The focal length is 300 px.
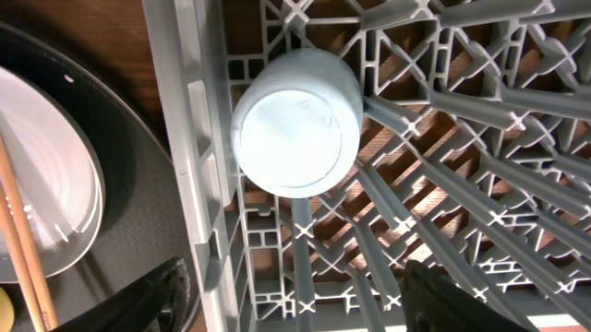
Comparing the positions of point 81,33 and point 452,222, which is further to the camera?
point 452,222

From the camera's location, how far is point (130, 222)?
25.8 cm

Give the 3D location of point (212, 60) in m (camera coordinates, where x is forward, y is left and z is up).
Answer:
(0.176, 0.047, 0.062)

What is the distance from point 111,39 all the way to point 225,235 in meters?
0.162

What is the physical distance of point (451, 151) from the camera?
0.749ft

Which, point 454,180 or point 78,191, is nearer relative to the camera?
point 454,180

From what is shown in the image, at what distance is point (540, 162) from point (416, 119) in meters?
0.166

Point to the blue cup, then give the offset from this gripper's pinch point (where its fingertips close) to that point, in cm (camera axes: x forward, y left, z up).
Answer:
[295, 129], offset (3.3, -0.2, 5.0)

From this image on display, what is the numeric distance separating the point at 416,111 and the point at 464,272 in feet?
0.405

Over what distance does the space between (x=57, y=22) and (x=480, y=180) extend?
334 millimetres

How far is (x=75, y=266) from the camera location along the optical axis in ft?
0.889

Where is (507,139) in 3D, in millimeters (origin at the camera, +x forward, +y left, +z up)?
(232, -168, 20)

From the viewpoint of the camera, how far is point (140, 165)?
0.239 m

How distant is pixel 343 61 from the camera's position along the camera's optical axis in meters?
0.204

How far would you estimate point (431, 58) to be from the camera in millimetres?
205

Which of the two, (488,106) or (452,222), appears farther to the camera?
(452,222)

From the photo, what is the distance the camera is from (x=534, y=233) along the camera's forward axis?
0.853 feet

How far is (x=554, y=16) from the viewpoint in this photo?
18.4cm
